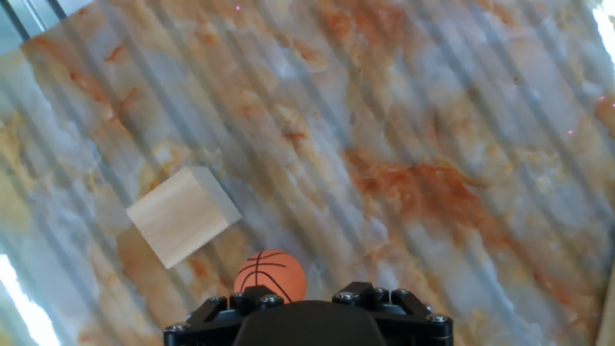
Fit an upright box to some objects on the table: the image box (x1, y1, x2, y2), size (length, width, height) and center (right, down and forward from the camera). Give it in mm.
1. beige wooden block: [127, 167, 241, 268]; [68, 58, 63]; [-100, 34, 376] mm

